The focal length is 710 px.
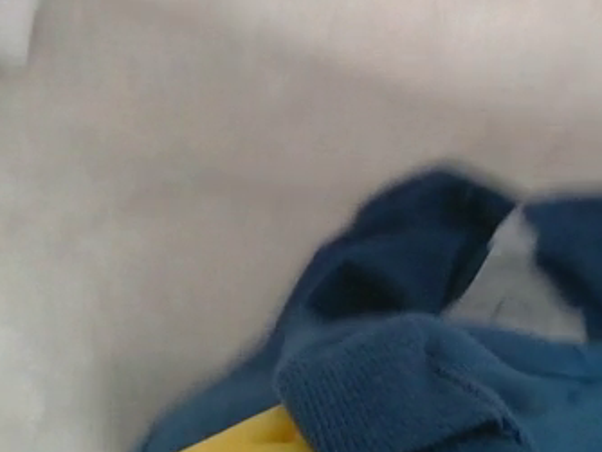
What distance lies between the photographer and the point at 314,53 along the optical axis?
424 mm

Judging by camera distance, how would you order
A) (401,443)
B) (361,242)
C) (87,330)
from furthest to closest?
1. (361,242)
2. (87,330)
3. (401,443)

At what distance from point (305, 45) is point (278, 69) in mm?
26

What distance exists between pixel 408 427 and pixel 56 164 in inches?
12.20

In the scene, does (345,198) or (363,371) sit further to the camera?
(345,198)

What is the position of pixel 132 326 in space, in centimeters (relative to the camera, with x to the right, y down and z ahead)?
(-8.2, 4.9, 35.2)

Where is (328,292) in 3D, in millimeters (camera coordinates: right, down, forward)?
(15, 35, 385)

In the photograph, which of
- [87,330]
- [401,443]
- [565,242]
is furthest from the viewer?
[565,242]

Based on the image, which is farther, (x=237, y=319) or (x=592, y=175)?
(x=592, y=175)

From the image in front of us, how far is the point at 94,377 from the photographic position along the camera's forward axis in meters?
0.34

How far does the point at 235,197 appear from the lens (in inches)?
15.22

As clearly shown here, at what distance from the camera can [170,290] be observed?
0.36 meters

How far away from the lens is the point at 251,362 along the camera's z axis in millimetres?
356

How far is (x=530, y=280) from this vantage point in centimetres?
44.6

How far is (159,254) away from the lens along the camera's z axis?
1.195 ft

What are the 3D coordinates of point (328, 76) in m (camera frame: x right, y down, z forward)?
(0.017, -0.091, 0.425)

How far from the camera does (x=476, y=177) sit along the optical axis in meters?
0.45

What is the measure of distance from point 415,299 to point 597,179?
0.642 feet

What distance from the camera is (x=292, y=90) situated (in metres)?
0.41

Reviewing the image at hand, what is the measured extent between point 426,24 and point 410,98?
0.06 m

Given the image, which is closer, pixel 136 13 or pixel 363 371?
pixel 363 371

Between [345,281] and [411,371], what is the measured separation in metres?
0.30

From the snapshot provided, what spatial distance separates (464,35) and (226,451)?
443 mm
